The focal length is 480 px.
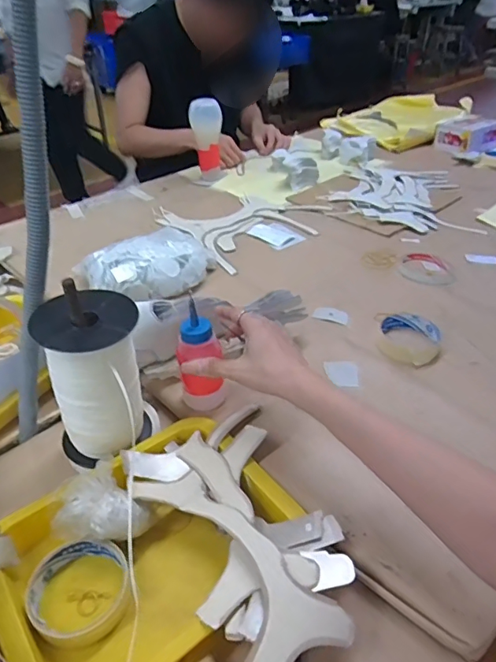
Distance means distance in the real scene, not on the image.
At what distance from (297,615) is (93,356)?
276mm

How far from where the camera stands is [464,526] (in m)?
0.356

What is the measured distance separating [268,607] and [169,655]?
0.094 m

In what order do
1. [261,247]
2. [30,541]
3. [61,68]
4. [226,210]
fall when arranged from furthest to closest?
[61,68] → [226,210] → [261,247] → [30,541]

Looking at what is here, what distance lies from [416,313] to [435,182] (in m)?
0.513

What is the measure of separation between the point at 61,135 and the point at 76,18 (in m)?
0.518

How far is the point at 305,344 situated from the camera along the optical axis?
0.659 meters

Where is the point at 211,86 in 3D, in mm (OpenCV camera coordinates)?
(-103, -686, 1355)

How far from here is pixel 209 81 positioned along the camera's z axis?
1346mm

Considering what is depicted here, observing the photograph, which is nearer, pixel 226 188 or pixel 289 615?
pixel 289 615

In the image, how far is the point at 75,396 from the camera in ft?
1.560

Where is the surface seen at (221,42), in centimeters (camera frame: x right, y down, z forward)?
(-6.8, -74.6, 125.1)

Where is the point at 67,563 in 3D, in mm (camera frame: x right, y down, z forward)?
(-171, 219, 456)

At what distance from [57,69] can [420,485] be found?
2.372 metres

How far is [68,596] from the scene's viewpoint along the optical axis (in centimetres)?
42.7

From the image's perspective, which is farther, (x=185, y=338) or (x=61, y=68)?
(x=61, y=68)

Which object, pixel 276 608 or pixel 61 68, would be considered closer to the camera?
pixel 276 608

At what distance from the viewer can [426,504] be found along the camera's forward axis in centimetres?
38.0

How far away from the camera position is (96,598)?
427 mm

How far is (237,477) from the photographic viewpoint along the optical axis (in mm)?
486

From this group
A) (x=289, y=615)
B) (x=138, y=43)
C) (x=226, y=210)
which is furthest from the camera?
(x=138, y=43)

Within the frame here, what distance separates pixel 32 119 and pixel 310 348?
418mm

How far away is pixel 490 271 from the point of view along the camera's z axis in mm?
813
